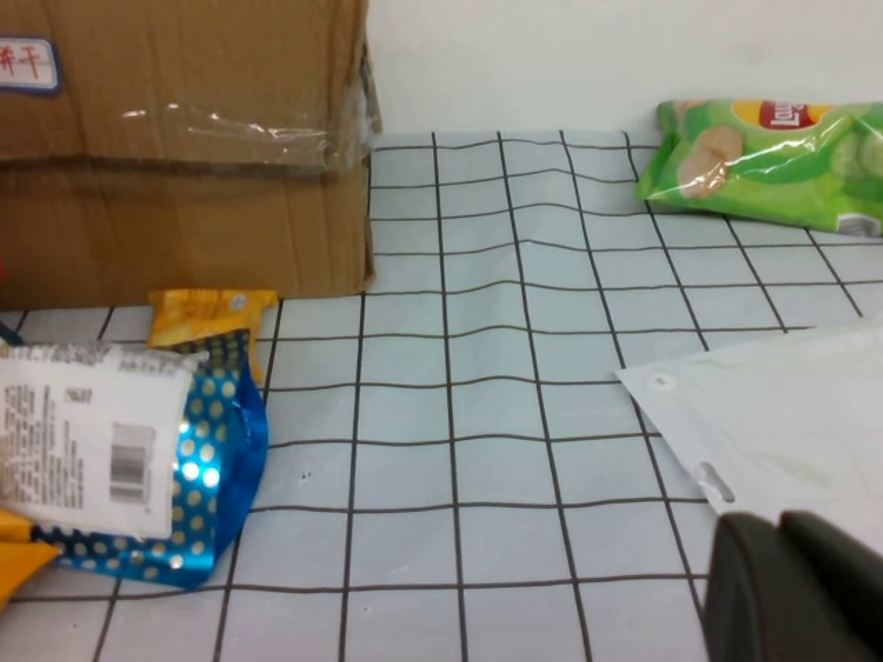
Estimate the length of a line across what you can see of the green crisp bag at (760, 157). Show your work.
True span ≈ 7.8 cm
Edge pixels: (759, 220), (762, 100)
Span in pixels = √((762 − 759)² + (220 − 100)²) = 120 px
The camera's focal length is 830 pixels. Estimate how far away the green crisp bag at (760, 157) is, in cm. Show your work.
Depth = focal length × true span ÷ span in pixels = 830 × 7.8 ÷ 120 = 54.0 cm
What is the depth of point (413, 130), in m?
0.633
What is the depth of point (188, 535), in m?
0.346
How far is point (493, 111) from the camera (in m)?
0.624
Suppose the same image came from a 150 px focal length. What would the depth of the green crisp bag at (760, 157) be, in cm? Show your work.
Depth = focal length × true span ÷ span in pixels = 150 × 7.8 ÷ 120 = 9.8 cm
